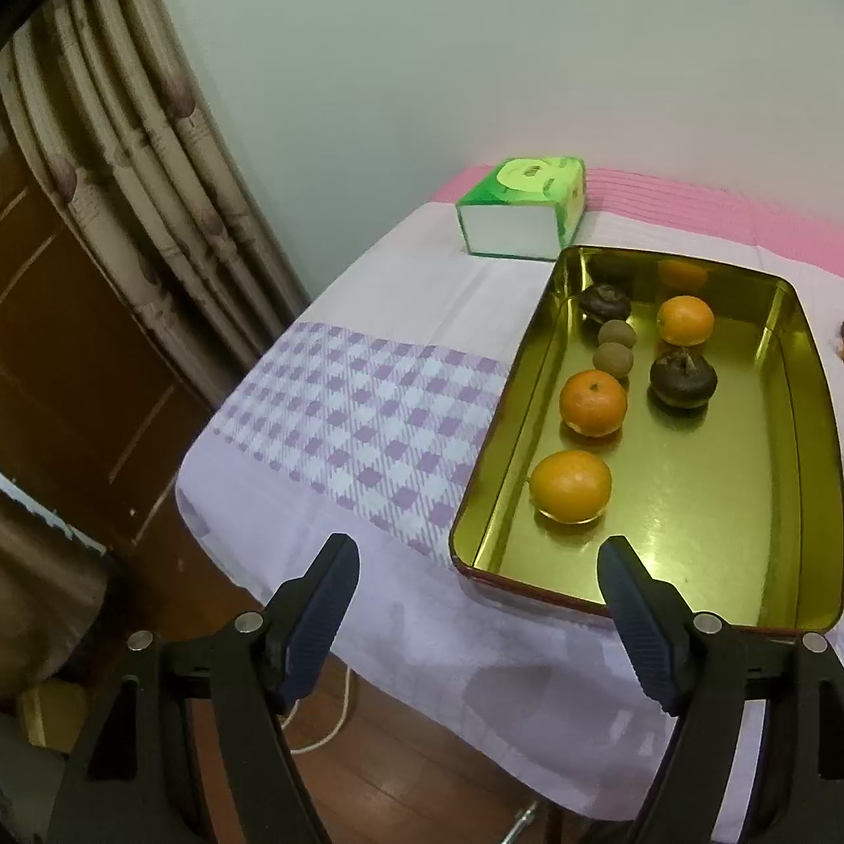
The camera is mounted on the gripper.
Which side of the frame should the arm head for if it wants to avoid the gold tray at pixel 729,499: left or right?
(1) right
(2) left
2
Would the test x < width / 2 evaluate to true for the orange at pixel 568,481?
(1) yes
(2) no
2
